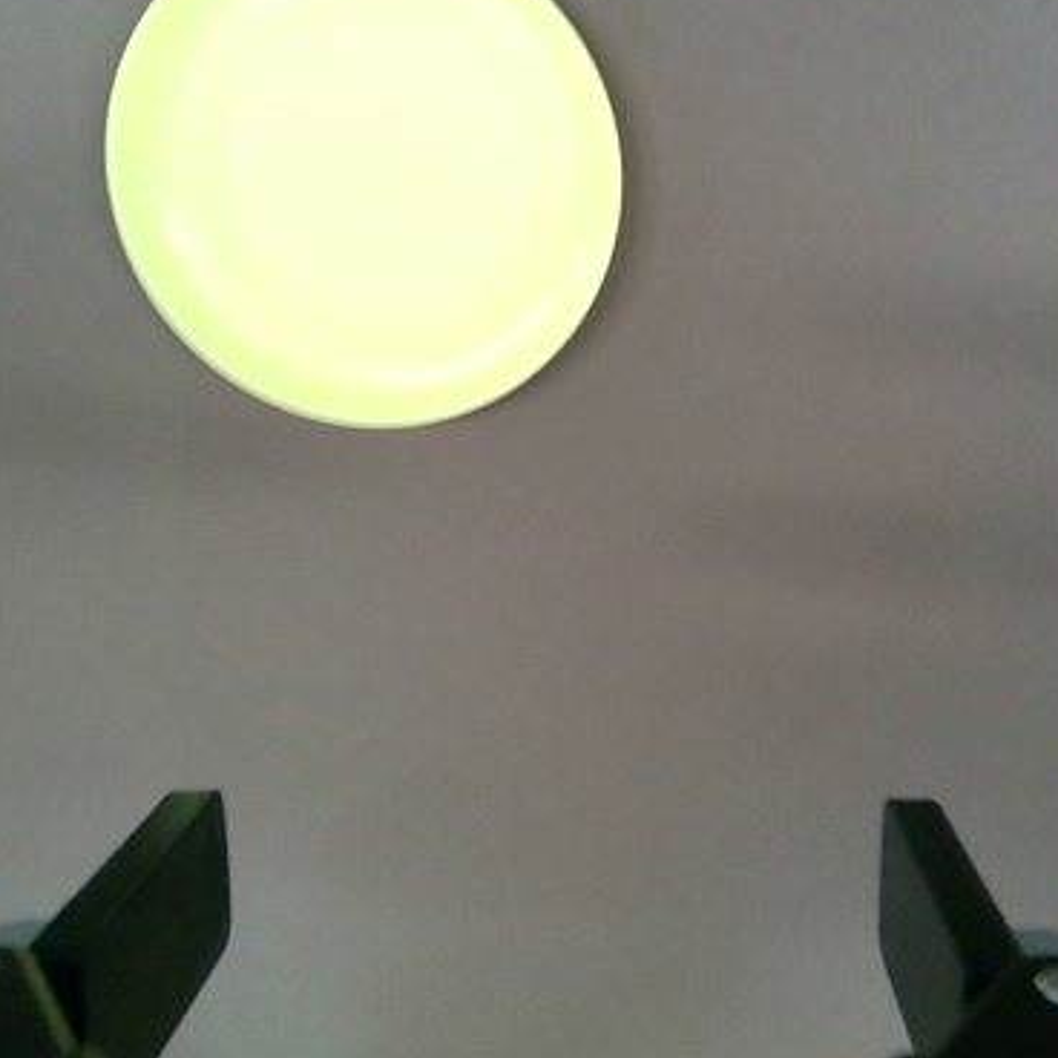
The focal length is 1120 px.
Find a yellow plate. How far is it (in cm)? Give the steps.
Location: (366, 145)
Edge pixels: (107, 165), (619, 165)
Apparent span = 619 − 107 = 512 px
Actual span ≈ 18.6 cm
Distance = focal length × actual span ÷ apparent span = 1120 × 18.6 ÷ 512 = 40.7 cm
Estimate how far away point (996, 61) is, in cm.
40.9
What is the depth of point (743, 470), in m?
0.46
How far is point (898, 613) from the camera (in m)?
0.48
